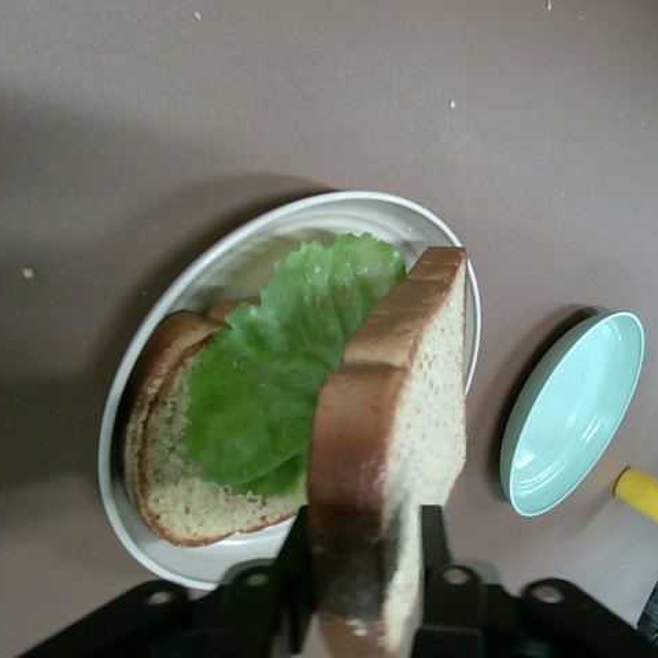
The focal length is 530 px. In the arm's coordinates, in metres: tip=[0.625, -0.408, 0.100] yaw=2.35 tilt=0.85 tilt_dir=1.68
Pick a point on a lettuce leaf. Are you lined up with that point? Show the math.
Lettuce leaf: at (258, 377)
Spot straight below the gripper: (285, 449)
Error right in the picture ~ 0.002 m
Error up in the picture ~ 0.023 m
Picture right, in the arm's axes = (cos(yaw), sin(yaw)) = (cos(2.35), sin(2.35)) = (-0.703, 0.711)
Picture up, in the arm's axes = (-sin(yaw), cos(yaw)) = (-0.711, -0.703)
Move = error right * picture right + error up * picture up = 0.002 * (-0.703, 0.711) + 0.023 * (-0.711, -0.703) = (-0.018, -0.015) m
Goal = tip + move = (0.625, -0.408) + (-0.018, -0.015) = (0.607, -0.423) m
Length of the move = sqrt((-0.018)**2 + (-0.015)**2) = 0.023 m
Lined up (within 0.02 m)? 0.023 >= 0.02, so no
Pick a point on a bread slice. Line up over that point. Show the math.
Bread slice: at (390, 437)
Spot straight below the gripper: (285, 449)
Error right in the picture ~ -0.006 m, ignoring height (the point only appears right of the landing spot because of the viewpoint)
Error up in the picture ~ 0.059 m
Picture right, in the arm's axes = (cos(yaw), sin(yaw)) = (cos(2.35), sin(2.35)) = (-0.703, 0.711)
Picture up, in the arm's axes = (-sin(yaw), cos(yaw)) = (-0.711, -0.703)
Move = error right * picture right + error up * picture up = -0.006 * (-0.703, 0.711) + 0.059 * (-0.711, -0.703) = (-0.038, -0.046) m
Goal = tip + move = (0.625, -0.408) + (-0.038, -0.046) = (0.587, -0.454) m
Length of the move = sqrt((-0.038)**2 + (-0.046)**2) = 0.060 m
Lined up already (within 0.02 m)? 0.060 >= 0.02, so no
